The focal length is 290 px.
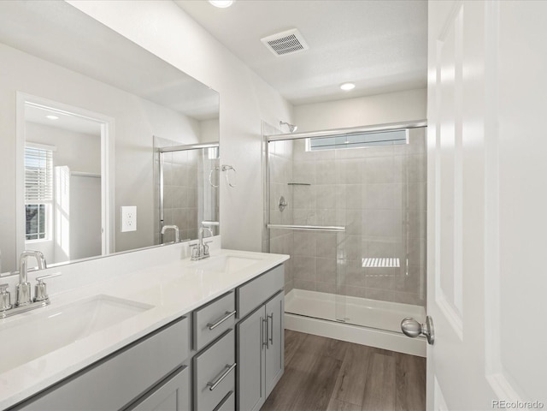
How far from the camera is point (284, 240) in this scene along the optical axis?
3.19m

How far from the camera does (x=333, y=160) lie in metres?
3.13

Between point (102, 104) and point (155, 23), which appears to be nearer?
point (102, 104)

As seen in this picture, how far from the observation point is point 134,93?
1.57 meters

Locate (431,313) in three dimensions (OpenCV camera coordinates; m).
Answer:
(0.43, 0.29, 0.77)

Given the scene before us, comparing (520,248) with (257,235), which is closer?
(520,248)

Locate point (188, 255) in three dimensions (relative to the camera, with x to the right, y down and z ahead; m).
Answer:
(-0.57, 0.34, 1.93)

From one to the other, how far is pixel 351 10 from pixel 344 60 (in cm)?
67

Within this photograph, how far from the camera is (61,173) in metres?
1.23

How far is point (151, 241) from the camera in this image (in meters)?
1.68

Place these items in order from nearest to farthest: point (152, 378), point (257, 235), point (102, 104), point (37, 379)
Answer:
1. point (37, 379)
2. point (152, 378)
3. point (102, 104)
4. point (257, 235)

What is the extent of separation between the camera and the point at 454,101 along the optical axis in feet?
1.80

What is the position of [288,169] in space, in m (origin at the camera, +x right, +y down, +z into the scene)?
(0.17, -0.42, 3.29)

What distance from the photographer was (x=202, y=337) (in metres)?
1.16

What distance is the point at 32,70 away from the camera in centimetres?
113

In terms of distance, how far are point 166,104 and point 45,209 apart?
93 cm

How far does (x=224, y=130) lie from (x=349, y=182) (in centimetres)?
150

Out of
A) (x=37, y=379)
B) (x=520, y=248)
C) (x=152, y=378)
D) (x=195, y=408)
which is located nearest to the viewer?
(x=520, y=248)

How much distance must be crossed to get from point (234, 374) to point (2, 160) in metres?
1.33

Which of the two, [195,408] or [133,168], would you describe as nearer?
[195,408]

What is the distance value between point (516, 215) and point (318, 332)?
2.73m

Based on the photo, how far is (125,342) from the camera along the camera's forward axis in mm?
820

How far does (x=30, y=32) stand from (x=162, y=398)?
4.78 feet
